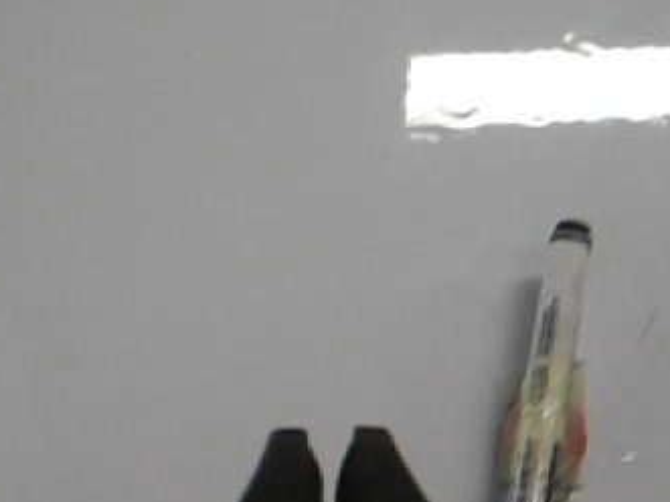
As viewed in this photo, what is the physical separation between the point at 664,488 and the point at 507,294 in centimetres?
8.9

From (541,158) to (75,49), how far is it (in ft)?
0.655

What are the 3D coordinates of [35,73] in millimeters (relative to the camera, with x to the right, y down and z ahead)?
(-125, -74, 414)

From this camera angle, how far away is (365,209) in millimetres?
398

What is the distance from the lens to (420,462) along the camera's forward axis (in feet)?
1.199

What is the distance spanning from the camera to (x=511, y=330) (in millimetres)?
383

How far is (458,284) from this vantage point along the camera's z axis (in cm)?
38.9

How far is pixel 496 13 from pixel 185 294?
0.181m

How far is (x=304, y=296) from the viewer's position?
0.385 m

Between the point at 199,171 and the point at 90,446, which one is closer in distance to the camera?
the point at 90,446

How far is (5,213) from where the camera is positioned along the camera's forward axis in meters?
0.392

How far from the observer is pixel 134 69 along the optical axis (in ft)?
1.366

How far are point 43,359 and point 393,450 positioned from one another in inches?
11.45

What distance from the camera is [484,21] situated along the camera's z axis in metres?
0.429

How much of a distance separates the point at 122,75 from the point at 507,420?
0.684ft

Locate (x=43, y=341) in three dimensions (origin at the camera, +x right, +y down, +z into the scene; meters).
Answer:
(-0.109, 0.034, 0.375)

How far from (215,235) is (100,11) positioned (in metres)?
0.115

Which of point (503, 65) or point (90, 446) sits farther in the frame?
point (503, 65)

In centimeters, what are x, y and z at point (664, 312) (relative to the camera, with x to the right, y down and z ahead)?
(12.8, 2.4, 38.9)

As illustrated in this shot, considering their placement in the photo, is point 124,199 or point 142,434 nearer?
point 142,434

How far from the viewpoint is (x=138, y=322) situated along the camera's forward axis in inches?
14.92
